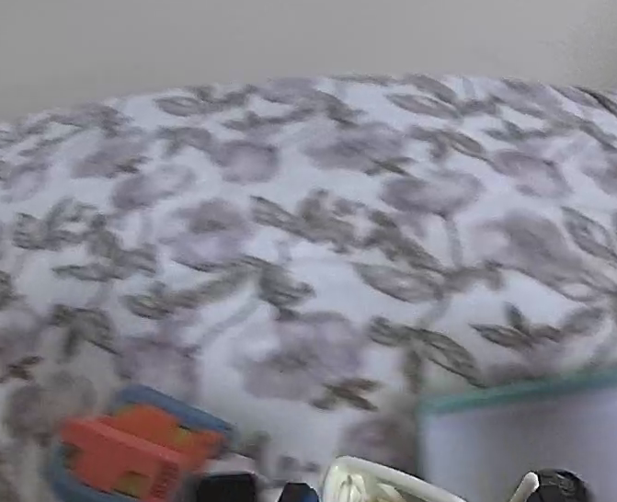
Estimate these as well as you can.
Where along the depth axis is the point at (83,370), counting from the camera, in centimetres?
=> 32.2 centimetres
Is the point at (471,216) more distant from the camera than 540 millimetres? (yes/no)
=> No
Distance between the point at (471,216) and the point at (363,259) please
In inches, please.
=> 3.2 inches
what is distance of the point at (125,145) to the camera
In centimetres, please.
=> 47.1 centimetres
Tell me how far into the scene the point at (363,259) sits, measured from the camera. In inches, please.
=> 13.8 inches
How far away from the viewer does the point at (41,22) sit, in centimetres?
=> 48.8 centimetres
